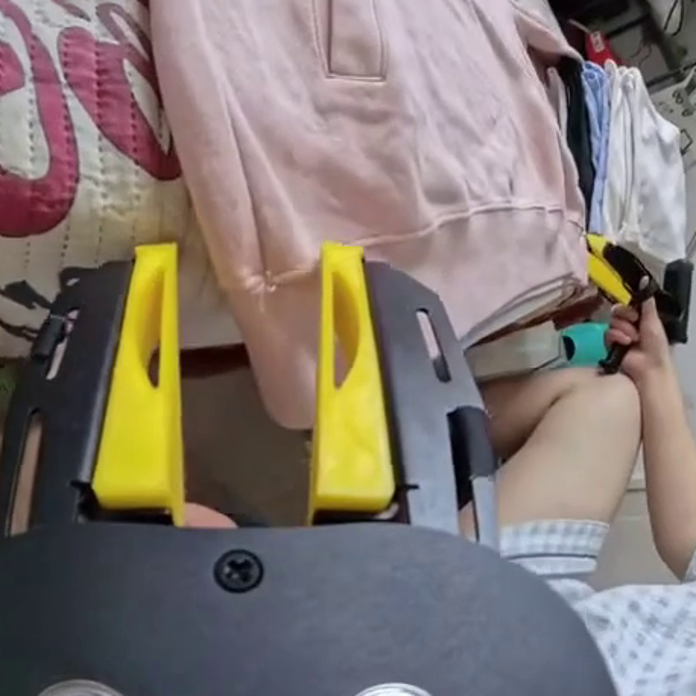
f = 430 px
From the viewpoint of this photo, the point at (632, 199) is 36 inches away.
Of the pair the pink hoodie located at (366, 70) and the point at (8, 5), the one farther out is the pink hoodie located at (366, 70).
The point at (222, 192) has a depth from the camera of 9 inches.
Of the point at (60, 11) and the point at (601, 186), the camera is farther from the point at (601, 186).
From where the picture was taken, the point at (14, 268) is about 7 inches away.
The estimated distance from the pink hoodie located at (366, 70) to the point at (58, 34) is 9 inches.
